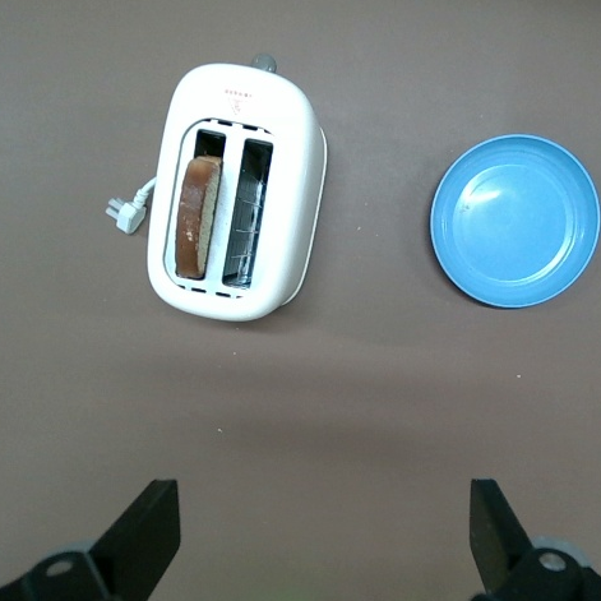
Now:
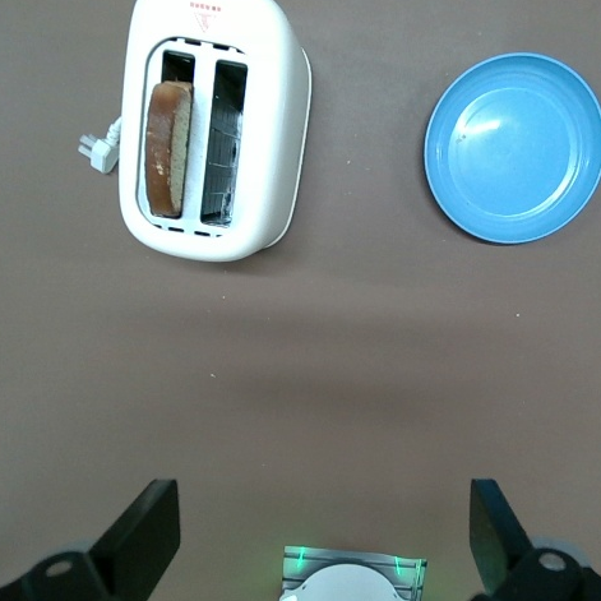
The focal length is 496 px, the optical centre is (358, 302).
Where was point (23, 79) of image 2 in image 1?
[61, 147]
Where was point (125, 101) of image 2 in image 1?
[159, 173]
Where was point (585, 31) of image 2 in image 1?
[577, 116]
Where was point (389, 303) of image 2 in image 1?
[395, 362]
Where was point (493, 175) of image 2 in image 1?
[494, 243]
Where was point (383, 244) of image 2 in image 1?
[390, 305]
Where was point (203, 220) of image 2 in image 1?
[224, 281]
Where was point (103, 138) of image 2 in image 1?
[131, 201]
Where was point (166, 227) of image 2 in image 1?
[189, 288]
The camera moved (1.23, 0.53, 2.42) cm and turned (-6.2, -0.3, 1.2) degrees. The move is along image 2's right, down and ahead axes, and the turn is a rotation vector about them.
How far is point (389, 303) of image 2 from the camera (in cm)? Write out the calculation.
Match in image 1: (395, 362)
Lens distortion: small
Corrected for the turn = (395, 362) rotated by (6.2, 0.3, -1.2) degrees = (398, 307)
Parallax in x = 398 - 389 = 9 px, too small to triangulate
Estimated depth ≈ 59.6 cm
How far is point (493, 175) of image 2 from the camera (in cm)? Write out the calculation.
Match in image 1: (494, 243)
Lens distortion: small
Corrected for the turn = (494, 243) rotated by (6.2, 0.3, -1.2) degrees = (498, 185)
Parallax in y = 185 - 175 = 10 px
Pixels from centre = 185 - 302 = -117 px
Depth = (focal length × move down - pixels from centre × move ahead) / parallax = (496 × 0.53 - (-117) × 2.42) / 10 = (262.88 - (-283.14)) / 10 = 546.02 / 10 = 54.6 cm
